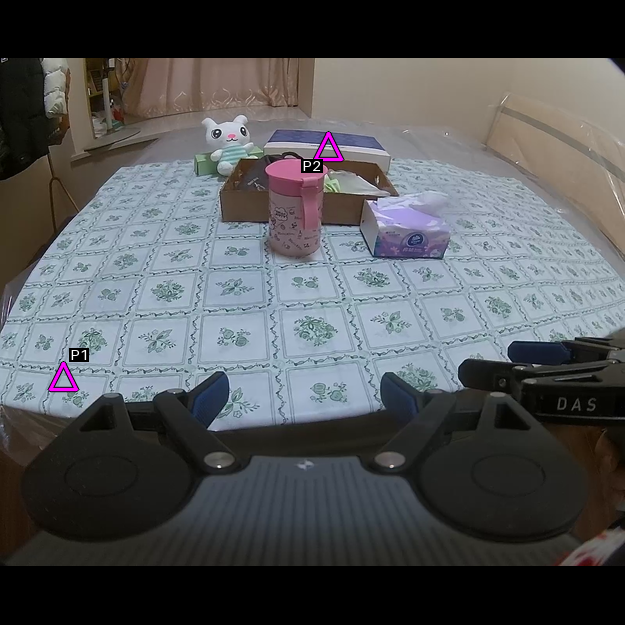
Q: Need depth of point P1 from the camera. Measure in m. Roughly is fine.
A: 0.27 m.
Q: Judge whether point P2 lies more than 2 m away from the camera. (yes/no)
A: No.
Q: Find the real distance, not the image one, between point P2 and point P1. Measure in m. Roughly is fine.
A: 0.81 m.
